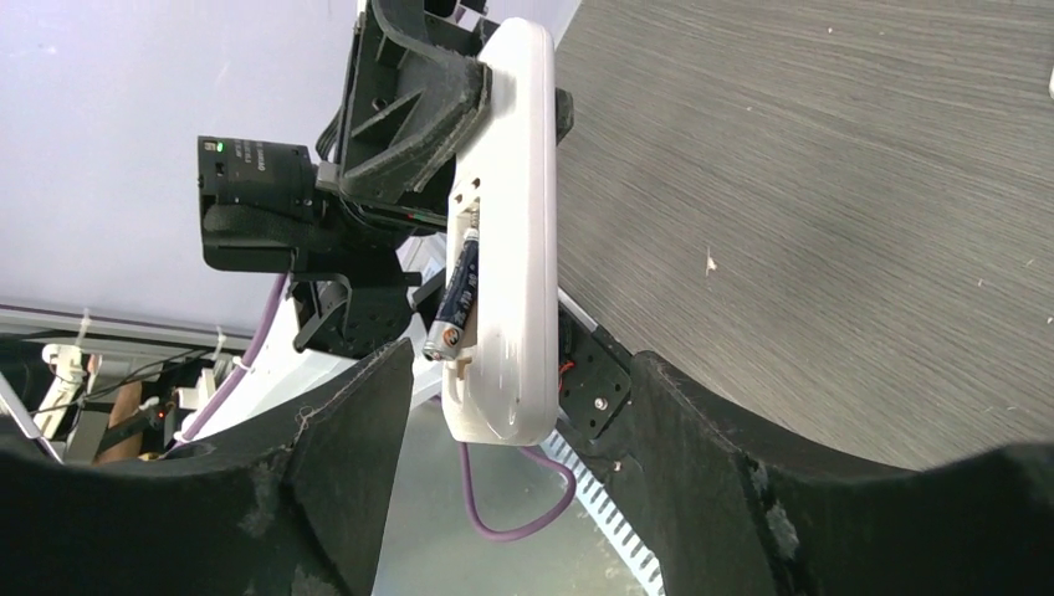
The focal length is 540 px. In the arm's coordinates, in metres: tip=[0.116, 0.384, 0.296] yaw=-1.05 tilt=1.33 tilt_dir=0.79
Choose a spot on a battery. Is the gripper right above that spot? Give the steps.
Battery: pixel (440, 348)
Where the gripper would land: (518, 360)
Error right in the image ≈ -0.023 m
Error up in the image ≈ 0.005 m
Image right, in the arm's axes = (cos(yaw), sin(yaw)) = (cos(-1.05), sin(-1.05)) = (0.498, -0.867)
Image up, in the arm's axes = (-sin(yaw), cos(yaw)) = (0.867, 0.498)
Move = error right * image right + error up * image up = -0.023 * (0.498, -0.867) + 0.005 * (0.867, 0.498) = (-0.007, 0.022) m
Goal = tip + move = (0.116, 0.384) + (-0.007, 0.022) = (0.109, 0.406) m
Length of the move = sqrt((-0.007)^2 + 0.022^2) = 0.023 m
Lined up (within 0.02 m)? 0.023 >= 0.02, so no
